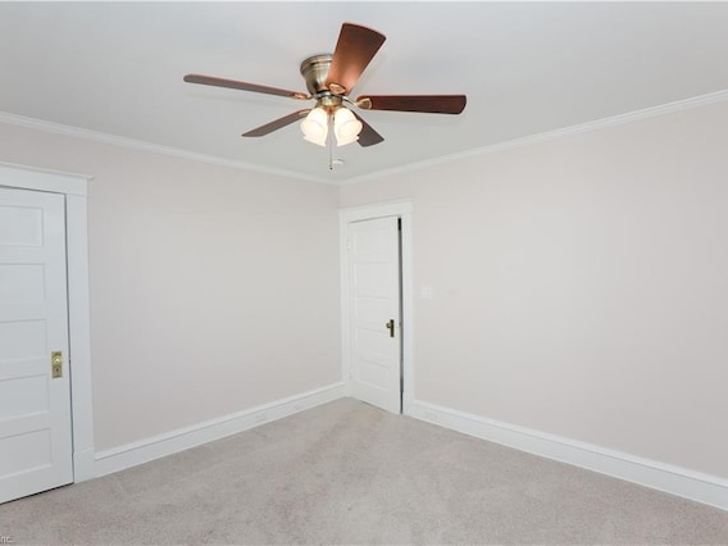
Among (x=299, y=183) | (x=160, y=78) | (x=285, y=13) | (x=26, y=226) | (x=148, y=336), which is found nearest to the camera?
(x=285, y=13)

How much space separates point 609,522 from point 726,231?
1856mm

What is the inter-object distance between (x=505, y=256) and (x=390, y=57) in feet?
6.39

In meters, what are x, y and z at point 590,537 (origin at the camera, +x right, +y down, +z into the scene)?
(1.25, 1.46, 2.13)

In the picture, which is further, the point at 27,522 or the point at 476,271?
the point at 476,271

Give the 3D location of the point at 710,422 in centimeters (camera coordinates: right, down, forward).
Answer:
(214, 92, 235)

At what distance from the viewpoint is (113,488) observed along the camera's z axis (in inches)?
109

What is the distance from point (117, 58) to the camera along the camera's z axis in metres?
1.92

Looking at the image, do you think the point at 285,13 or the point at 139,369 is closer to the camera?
the point at 285,13

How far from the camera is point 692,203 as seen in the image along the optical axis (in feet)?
7.82

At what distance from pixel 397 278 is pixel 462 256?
0.78 metres

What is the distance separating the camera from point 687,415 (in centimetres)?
243

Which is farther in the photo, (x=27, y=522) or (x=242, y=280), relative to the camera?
(x=242, y=280)

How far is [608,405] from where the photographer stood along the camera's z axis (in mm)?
2736

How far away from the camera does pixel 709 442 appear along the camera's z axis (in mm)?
2356

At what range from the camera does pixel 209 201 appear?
3.54 meters

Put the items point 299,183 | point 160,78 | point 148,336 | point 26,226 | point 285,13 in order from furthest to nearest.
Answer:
point 299,183, point 148,336, point 26,226, point 160,78, point 285,13

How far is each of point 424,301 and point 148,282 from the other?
7.90 feet

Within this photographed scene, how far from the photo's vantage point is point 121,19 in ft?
5.34

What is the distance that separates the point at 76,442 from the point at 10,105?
2261 mm

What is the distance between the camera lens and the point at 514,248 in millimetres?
3186

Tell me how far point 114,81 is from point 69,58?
239 mm

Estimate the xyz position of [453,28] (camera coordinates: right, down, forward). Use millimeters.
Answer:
(380, -1036, 1656)
